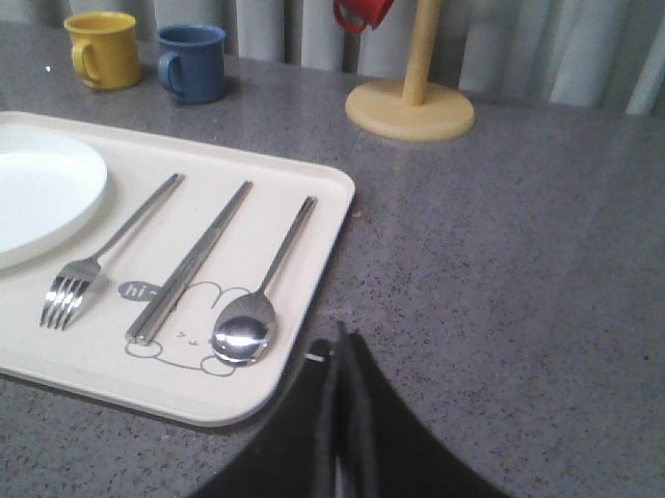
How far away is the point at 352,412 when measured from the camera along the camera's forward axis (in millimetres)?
82

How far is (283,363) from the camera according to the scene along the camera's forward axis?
0.937 ft

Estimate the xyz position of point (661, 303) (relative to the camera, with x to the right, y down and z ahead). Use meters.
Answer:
(0.233, 0.047, 0.362)

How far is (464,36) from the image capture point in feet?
2.15

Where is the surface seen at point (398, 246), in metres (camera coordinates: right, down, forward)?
(0.054, 0.007, 0.398)

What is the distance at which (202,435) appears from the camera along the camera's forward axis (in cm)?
26.4

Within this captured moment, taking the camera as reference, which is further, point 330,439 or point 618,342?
point 618,342

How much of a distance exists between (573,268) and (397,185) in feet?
0.53

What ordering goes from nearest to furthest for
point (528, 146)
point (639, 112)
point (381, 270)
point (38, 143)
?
1. point (381, 270)
2. point (38, 143)
3. point (528, 146)
4. point (639, 112)

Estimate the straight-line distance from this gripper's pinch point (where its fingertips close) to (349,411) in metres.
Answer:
0.03

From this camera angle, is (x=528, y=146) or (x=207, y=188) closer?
(x=207, y=188)

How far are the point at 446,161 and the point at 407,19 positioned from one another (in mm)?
257

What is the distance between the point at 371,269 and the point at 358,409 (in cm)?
29.3

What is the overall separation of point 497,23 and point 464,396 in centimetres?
49.3

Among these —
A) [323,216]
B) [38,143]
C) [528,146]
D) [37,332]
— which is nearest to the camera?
[37,332]

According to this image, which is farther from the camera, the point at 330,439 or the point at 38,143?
the point at 38,143

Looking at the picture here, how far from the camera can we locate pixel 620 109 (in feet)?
2.10

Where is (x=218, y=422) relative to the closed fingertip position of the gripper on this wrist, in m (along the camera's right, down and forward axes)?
(-0.059, 0.063, 0.145)

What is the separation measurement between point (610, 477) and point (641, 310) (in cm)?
14.1

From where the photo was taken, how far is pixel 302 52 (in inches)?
27.75

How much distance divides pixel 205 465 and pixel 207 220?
20.2 centimetres

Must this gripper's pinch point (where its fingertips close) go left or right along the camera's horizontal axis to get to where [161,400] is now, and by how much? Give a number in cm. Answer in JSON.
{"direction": "left", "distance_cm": 9.3}

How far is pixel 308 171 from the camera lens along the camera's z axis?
0.46 m

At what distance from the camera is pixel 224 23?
724 mm

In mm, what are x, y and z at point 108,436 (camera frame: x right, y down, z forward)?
(-112, 101, 262)

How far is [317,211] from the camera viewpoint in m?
0.42

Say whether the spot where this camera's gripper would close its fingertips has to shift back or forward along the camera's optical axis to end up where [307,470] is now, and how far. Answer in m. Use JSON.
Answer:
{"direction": "back", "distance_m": 0.050}
